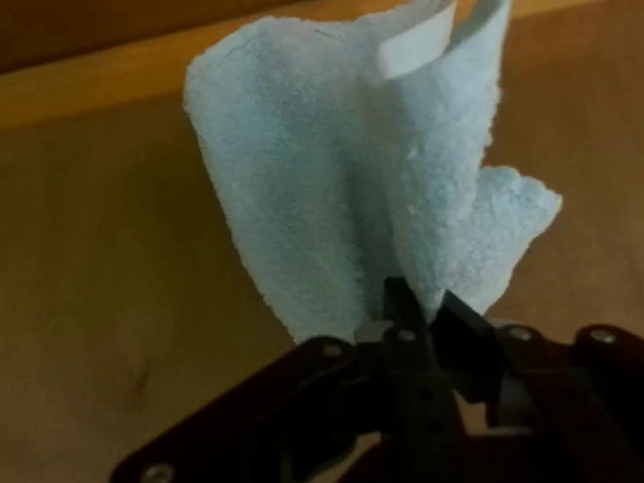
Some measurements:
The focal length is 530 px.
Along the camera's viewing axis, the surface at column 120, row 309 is 267 mm out.
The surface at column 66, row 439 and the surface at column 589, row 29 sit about 319 mm from each other.
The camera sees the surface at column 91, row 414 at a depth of 253 mm.
